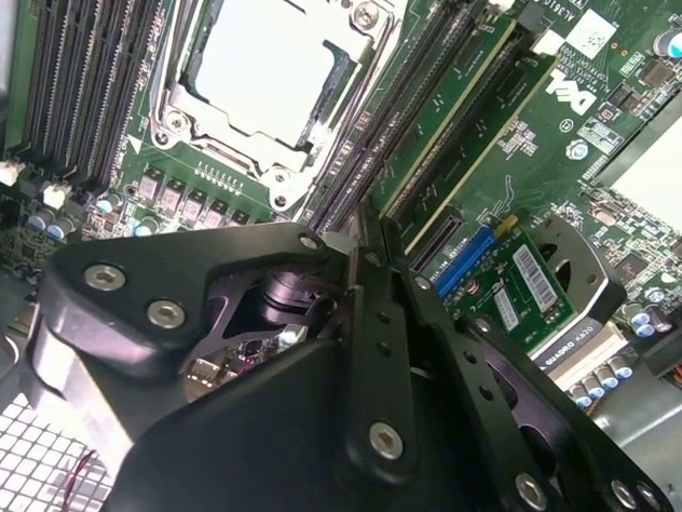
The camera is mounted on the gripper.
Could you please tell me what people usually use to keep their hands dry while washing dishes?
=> Rubber gloves
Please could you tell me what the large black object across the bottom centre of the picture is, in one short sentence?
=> It is a black robotic gripper.
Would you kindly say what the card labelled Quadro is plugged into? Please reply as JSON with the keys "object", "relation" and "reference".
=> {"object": "Quadro card", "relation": "on", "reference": "green motherboard"}
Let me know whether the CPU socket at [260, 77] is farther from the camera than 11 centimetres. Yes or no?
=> yes
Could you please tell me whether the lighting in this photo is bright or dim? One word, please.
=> Bright
